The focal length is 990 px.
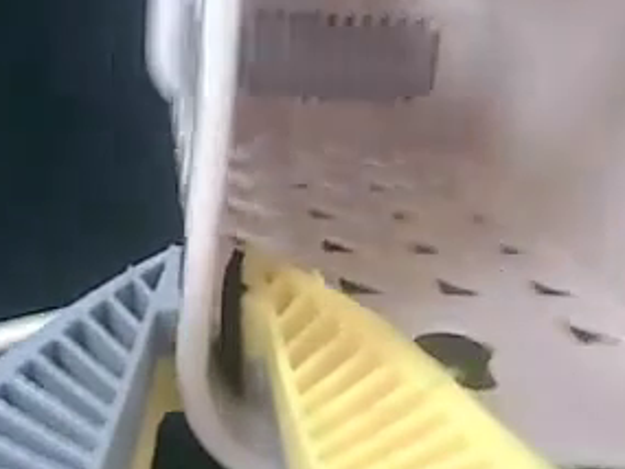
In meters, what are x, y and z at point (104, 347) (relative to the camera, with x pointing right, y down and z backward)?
(-0.023, 0.012, -0.111)

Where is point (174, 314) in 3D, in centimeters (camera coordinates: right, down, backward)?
(-1.7, 0.9, -12.1)

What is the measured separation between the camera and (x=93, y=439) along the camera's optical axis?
0.097m

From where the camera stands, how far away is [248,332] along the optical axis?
0.124m

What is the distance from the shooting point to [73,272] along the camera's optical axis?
0.870ft

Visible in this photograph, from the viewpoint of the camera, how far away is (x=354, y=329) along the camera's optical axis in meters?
0.117

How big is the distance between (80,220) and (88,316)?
155mm

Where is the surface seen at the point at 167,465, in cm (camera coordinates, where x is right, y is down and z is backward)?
(-3.7, 5.9, -26.6)

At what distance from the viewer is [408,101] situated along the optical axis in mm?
237

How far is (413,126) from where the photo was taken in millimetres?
238

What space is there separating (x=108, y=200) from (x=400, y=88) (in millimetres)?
85

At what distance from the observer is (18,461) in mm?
93

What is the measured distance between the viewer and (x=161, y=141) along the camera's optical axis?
269 mm

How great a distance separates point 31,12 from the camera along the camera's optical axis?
0.269 m
